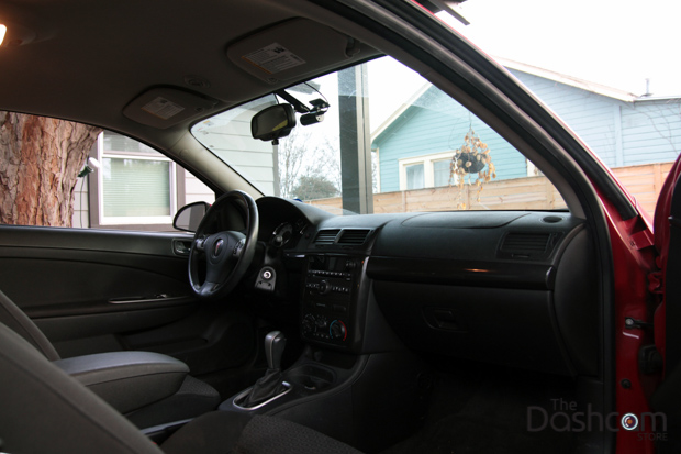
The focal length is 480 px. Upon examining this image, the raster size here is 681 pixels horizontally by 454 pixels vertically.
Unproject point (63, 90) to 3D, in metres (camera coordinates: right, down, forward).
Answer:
(-1.25, -0.62, 2.17)

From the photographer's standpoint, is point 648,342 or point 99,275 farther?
point 99,275

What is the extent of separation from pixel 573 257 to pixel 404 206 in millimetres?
952

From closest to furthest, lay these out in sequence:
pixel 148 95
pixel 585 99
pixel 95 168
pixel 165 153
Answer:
1. pixel 585 99
2. pixel 148 95
3. pixel 165 153
4. pixel 95 168

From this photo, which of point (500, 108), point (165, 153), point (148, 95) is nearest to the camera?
point (500, 108)

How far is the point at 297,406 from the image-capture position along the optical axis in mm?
1801

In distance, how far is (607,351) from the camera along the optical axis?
4.68 feet

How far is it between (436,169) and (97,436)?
191 cm

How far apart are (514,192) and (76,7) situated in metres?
1.69

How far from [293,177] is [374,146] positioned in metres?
0.59

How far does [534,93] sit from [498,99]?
125 millimetres

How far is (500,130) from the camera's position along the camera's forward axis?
48.9 inches

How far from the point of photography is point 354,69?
2098mm

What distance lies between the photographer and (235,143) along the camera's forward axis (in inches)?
113

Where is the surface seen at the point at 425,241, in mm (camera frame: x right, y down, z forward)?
(325, 55, 1833)

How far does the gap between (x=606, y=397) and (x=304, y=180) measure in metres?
1.97

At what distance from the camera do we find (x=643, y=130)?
5.74ft

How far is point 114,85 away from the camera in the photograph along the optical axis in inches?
84.4

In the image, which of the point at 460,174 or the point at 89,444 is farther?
the point at 460,174

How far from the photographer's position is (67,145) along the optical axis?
3326 mm

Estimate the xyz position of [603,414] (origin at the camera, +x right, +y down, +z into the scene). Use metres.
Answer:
(0.79, 0.57, 1.45)

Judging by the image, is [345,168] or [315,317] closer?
[315,317]

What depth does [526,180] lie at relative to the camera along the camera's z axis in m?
1.81
